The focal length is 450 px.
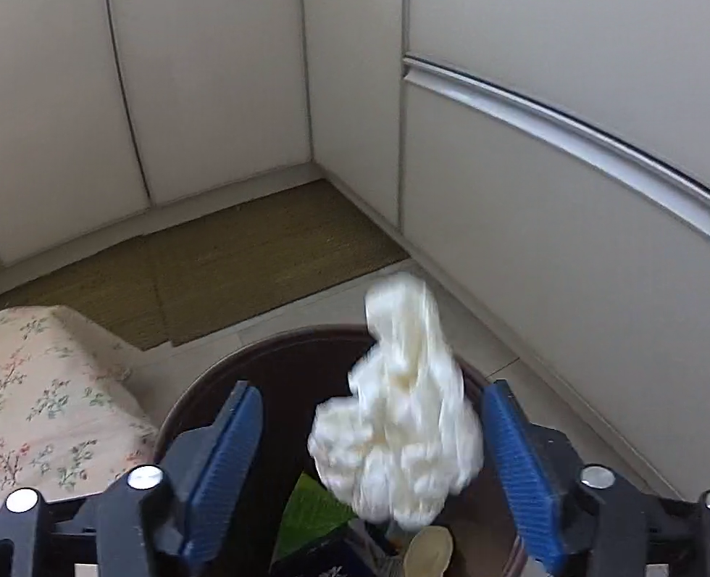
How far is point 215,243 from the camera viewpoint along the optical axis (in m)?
0.973

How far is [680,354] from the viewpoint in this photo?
363mm

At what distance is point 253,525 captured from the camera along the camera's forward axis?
428 mm

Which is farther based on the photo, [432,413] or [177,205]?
[177,205]

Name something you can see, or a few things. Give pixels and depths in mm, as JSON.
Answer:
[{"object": "green wrapper", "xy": [311, 514], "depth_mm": 469}, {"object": "crumpled white tissue", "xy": [401, 423], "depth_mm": 124}, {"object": "woven mat", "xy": [230, 256], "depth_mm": 936}]

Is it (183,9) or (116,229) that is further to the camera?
(116,229)

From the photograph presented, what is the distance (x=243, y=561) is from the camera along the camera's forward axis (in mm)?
395

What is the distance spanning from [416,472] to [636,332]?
0.408 metres

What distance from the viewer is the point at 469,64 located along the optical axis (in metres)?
0.501

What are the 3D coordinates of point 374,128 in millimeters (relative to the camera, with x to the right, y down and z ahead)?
(34, -285, 765)

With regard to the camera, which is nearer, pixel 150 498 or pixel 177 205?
pixel 150 498

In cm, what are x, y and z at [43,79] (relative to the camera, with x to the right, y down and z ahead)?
(-61.9, -40.5, 65.1)

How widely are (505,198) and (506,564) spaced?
0.437 m

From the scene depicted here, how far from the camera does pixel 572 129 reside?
0.399 m

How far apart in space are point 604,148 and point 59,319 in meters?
0.641

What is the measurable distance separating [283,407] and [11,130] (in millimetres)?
817

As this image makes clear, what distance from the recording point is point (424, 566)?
381 mm

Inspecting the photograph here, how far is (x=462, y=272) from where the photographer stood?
68.9cm
